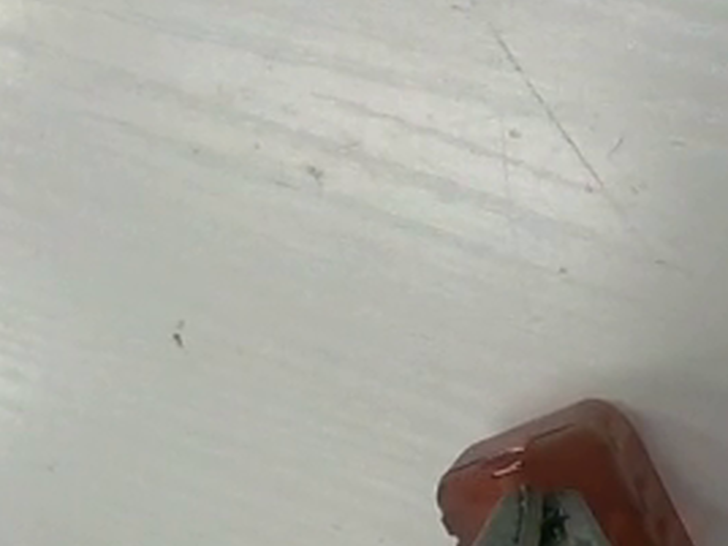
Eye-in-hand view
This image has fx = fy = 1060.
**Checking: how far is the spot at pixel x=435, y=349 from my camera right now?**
17.3 centimetres

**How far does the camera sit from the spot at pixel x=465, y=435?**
17.4 centimetres

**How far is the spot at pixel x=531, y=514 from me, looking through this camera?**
13.1 centimetres

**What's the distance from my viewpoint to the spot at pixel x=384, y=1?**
16.2 centimetres

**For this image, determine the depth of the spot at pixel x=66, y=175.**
19.1 centimetres

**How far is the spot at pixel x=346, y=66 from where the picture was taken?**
16.7 centimetres

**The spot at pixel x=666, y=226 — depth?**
15.3 centimetres

